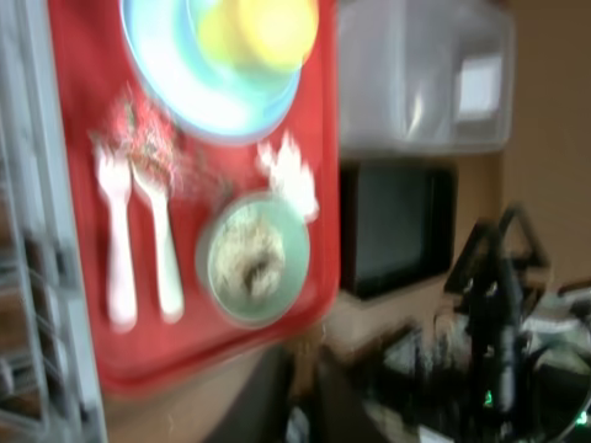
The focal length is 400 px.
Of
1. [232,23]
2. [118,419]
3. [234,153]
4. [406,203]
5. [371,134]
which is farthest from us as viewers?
[406,203]

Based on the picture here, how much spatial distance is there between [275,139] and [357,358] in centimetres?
33.6

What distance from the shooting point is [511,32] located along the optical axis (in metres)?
0.595

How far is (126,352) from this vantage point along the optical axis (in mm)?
332

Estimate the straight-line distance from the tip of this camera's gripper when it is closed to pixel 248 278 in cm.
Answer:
30.1

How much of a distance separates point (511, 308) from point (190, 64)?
34.8 centimetres

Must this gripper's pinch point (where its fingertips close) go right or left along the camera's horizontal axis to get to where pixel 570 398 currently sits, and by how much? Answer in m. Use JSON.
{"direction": "right", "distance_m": 0.255}

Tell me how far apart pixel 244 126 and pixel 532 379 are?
37.9 centimetres

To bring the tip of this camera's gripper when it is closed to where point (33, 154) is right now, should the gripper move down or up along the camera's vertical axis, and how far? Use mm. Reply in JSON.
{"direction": "up", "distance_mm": 70}

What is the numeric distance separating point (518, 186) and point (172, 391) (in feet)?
2.607

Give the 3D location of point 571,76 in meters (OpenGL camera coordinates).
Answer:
(0.531, 0.278, -0.748)

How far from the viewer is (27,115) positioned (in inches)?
8.53

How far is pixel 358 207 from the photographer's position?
535mm

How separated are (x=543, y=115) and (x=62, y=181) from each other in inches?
34.47

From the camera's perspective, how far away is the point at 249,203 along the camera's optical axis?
1.302 feet

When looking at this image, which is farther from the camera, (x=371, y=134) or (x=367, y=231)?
(x=367, y=231)

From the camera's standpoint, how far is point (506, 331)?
386 mm

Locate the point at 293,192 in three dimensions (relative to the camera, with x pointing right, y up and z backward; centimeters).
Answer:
(-0.2, 3.1, -43.1)

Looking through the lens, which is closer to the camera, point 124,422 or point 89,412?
point 89,412

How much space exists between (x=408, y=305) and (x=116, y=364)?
1.518ft

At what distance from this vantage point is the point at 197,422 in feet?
1.274

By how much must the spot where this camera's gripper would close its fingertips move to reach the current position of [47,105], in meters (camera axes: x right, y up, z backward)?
(-0.124, 0.092, -0.104)

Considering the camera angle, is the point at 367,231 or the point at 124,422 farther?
the point at 367,231

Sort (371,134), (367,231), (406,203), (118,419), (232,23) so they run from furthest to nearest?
(406,203), (367,231), (371,134), (118,419), (232,23)

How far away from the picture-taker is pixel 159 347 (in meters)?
0.351

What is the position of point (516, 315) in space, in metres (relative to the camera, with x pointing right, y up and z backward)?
(0.195, -0.083, -0.346)

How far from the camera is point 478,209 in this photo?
80.7cm
